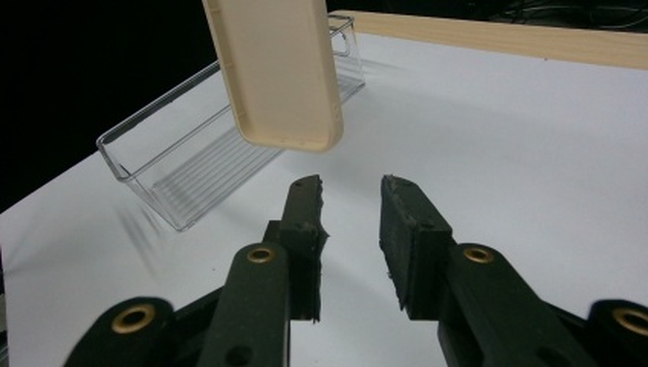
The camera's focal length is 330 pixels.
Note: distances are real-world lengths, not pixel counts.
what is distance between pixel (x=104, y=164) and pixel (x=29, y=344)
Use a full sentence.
Taking depth into account, pixel (x=104, y=164) and pixel (x=29, y=344) are 22.7 centimetres apart.
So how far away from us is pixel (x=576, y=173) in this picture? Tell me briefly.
By my estimate, pixel (x=576, y=173) is 22.0 centimetres from the camera.
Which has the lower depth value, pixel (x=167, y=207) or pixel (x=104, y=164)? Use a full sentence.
Looking at pixel (x=167, y=207) and pixel (x=104, y=164), the camera sits closer to pixel (x=167, y=207).
